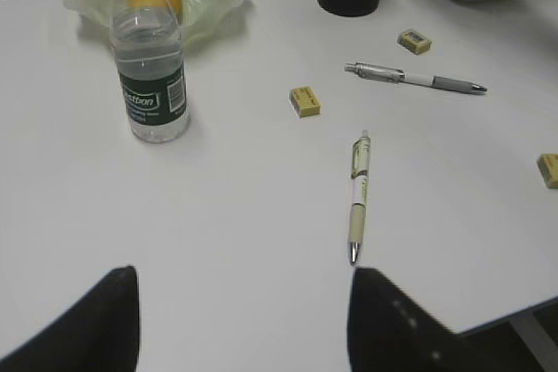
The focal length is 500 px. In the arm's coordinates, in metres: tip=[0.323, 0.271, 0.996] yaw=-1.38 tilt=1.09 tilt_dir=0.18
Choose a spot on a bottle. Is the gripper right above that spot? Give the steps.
Bottle: pixel (145, 34)
Spot straight below the gripper: below the image
Offset right in the image ~ -0.070 m
Offset up in the image ~ 0.293 m
Image right, in the arm's axes = (cos(yaw), sin(yaw)) = (cos(-1.38), sin(-1.38)) = (0.190, -0.982)
Image up, in the arm's axes = (-sin(yaw), cos(yaw)) = (0.982, 0.190)
Move = offset right * image right + offset up * image up = -0.070 * (0.190, -0.982) + 0.293 * (0.982, 0.190) = (0.274, 0.124) m
Target = tip + move = (0.323, 0.271) + (0.274, 0.124) = (0.597, 0.395) m
Length of the move = sqrt(0.274**2 + 0.124**2) = 0.301 m
Lined up (within 0.02 m)? 0.301 >= 0.02, so no
